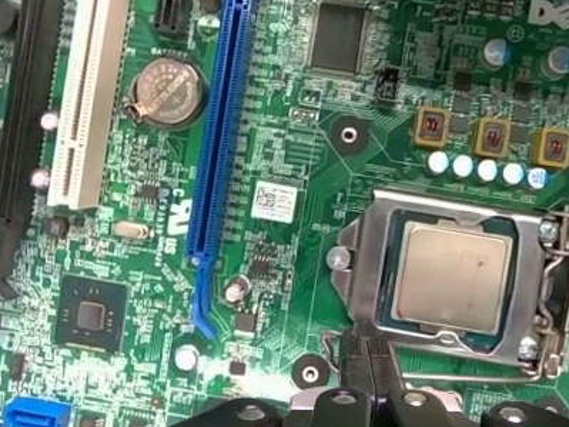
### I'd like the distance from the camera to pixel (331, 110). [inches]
Roughly 6.9 inches from the viewpoint.

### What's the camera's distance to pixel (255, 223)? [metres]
Approximately 0.180 metres.

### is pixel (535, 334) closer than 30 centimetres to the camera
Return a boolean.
True

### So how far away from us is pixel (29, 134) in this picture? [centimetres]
Roughly 17.7 centimetres from the viewpoint.

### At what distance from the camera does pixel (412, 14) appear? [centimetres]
Roughly 16.8 centimetres from the viewpoint.

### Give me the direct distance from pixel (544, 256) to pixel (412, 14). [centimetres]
It's about 8.4 centimetres.

